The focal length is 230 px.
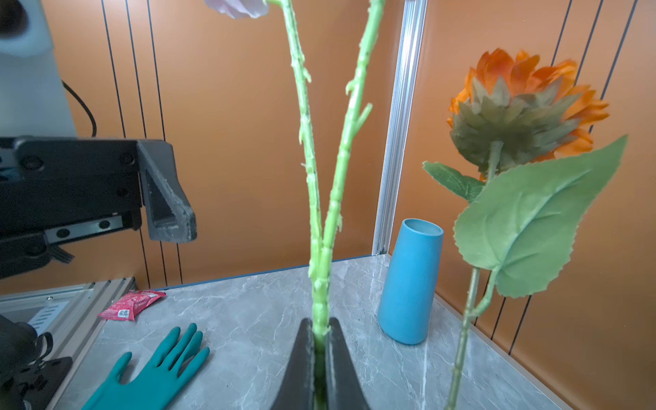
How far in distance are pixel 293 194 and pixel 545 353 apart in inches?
23.97

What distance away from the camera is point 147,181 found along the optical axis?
0.509 ft

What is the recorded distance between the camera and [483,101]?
156 mm

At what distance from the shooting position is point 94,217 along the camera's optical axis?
0.511ft

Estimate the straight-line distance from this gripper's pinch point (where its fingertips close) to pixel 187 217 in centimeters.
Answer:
8.6

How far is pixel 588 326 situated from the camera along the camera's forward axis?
0.360 meters

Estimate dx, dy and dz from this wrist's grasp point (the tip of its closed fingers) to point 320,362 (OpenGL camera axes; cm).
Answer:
(0.1, -0.2, 1.6)

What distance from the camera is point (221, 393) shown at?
34.5cm

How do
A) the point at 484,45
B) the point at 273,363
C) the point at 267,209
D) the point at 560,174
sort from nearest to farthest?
the point at 560,174 < the point at 273,363 < the point at 484,45 < the point at 267,209

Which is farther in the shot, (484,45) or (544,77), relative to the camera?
(484,45)

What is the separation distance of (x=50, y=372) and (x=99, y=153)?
1.426ft

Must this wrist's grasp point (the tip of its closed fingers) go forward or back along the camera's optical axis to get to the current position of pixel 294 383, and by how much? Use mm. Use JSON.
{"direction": "back", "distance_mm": 31}

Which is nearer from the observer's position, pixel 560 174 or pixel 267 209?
pixel 560 174

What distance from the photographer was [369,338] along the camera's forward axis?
454 mm

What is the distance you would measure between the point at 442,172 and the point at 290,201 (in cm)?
53.0

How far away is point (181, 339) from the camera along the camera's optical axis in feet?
1.297

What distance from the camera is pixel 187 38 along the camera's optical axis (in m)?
0.488

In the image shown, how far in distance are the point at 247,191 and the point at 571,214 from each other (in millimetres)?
601

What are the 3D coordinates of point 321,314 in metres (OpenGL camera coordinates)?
(0.000, -0.039, -0.081)

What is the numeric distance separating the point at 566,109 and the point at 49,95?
0.297 m

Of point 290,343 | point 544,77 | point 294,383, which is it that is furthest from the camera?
point 290,343

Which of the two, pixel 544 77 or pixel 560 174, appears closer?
pixel 560 174

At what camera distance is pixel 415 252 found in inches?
15.72

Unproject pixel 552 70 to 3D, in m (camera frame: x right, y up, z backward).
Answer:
(0.141, 0.072, -0.139)

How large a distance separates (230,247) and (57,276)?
1.208 ft

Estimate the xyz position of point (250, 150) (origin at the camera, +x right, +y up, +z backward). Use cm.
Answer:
(-17.9, 11.6, -59.7)

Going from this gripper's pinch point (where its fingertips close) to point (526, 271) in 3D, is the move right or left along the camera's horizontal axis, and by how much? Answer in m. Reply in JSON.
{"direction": "right", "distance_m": 0.116}
